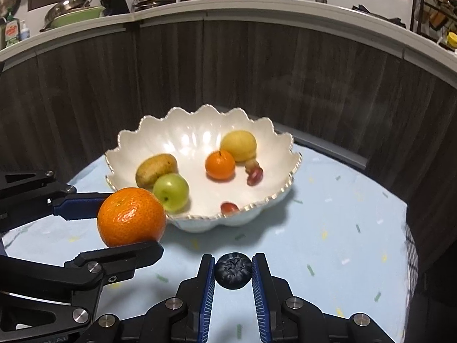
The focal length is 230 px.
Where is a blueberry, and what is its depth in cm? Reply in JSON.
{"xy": [232, 270], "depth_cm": 11.4}
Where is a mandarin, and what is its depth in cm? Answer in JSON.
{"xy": [131, 216], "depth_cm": 11.9}
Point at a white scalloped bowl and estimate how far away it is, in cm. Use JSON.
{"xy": [188, 135], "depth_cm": 41.0}
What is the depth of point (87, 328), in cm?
6.5
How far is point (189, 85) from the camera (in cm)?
73.3
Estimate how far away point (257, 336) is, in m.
0.191
